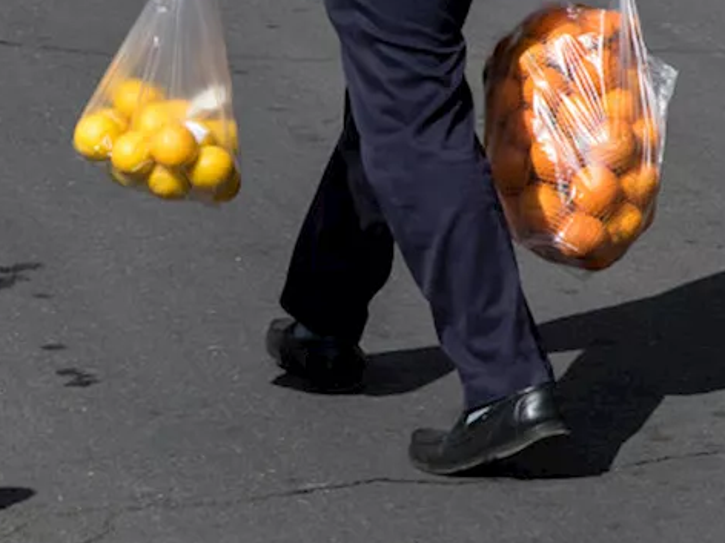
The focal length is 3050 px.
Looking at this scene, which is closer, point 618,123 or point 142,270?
point 618,123

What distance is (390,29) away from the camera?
21.1ft

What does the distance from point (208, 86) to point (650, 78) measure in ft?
3.15

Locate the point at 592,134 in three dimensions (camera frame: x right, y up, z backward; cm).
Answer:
(49, 29, -658)

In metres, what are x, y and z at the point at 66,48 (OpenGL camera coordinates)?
(-1.05, 0.80, -10.83)

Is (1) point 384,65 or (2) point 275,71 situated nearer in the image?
(1) point 384,65

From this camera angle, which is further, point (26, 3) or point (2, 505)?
point (26, 3)

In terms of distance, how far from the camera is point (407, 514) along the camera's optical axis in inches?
245

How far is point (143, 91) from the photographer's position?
6.65m

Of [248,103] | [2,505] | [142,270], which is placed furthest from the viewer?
[248,103]

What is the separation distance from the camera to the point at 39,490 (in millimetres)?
6297

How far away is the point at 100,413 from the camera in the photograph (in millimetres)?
6842

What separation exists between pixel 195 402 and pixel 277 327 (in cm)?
34

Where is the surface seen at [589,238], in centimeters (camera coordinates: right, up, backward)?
(48, 7, -659)

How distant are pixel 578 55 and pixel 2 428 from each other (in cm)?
150

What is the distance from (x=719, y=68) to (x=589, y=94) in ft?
13.4

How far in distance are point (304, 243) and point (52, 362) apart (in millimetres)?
711

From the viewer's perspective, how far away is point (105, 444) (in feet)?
21.8

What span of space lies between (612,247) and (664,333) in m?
0.99

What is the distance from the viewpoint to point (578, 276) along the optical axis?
26.4 ft

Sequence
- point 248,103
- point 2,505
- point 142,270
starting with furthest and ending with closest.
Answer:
point 248,103, point 142,270, point 2,505

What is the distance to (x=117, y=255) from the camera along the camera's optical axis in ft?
27.0

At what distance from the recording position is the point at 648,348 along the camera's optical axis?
7.45m
